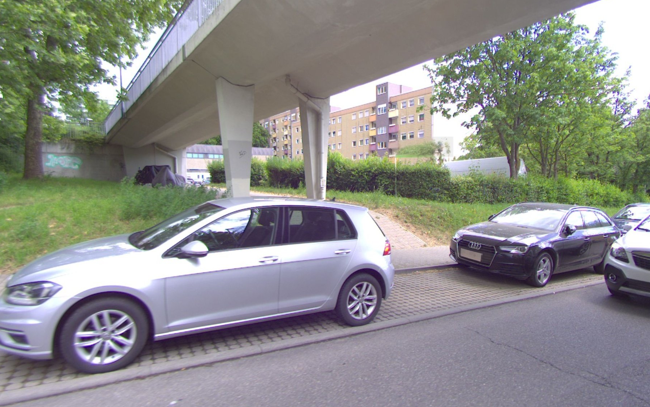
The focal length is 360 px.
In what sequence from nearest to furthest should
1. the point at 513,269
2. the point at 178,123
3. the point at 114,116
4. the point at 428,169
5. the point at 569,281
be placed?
the point at 513,269, the point at 569,281, the point at 428,169, the point at 178,123, the point at 114,116

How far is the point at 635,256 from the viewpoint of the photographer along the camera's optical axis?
5.62 metres

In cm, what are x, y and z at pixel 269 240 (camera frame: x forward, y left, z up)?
(370, 57, -37)

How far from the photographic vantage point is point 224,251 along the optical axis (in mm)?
3469

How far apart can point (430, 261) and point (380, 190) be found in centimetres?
650

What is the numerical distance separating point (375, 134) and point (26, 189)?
59855mm

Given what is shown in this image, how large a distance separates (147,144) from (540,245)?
26.9 meters

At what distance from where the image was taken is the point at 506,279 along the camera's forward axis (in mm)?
6808

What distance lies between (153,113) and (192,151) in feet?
183

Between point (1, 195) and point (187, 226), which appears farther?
point (1, 195)

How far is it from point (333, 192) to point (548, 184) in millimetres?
12424

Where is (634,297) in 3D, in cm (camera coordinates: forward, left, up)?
(576, -509, -149)

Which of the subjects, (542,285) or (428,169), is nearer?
(542,285)

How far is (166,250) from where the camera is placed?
3.26 meters

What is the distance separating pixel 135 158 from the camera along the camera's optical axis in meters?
26.1

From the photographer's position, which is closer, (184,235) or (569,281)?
(184,235)

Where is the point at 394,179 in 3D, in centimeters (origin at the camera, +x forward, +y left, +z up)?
(1493, -294, 97)

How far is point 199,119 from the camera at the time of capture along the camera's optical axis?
1868 cm

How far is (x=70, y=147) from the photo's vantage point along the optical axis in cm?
2518

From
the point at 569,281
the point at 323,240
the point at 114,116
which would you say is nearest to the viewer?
the point at 323,240

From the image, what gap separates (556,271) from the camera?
7684mm

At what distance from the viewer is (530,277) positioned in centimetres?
642

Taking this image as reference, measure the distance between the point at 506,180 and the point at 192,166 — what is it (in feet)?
206
